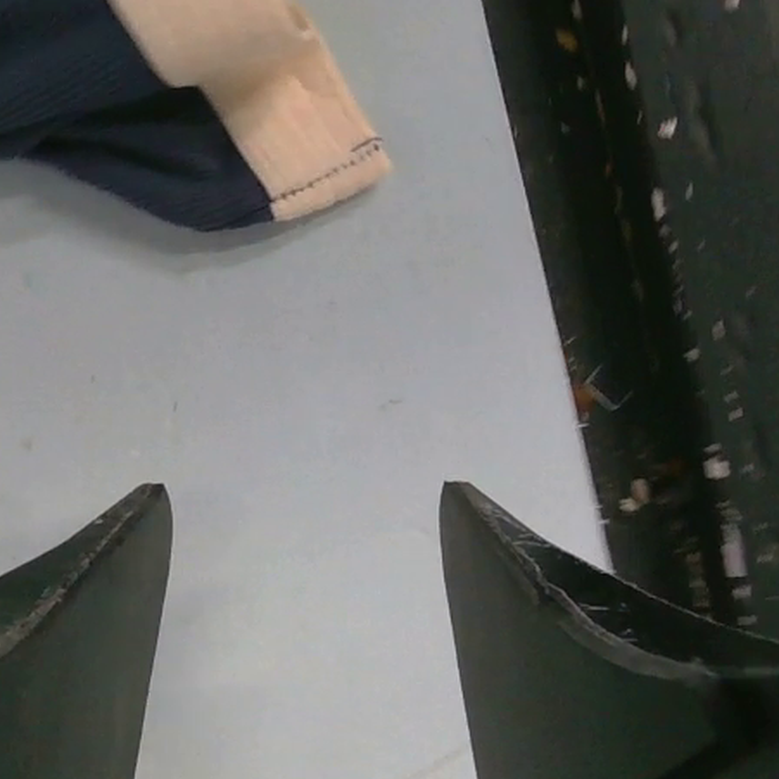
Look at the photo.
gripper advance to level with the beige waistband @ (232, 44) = 4.6 in
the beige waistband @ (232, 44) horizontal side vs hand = left
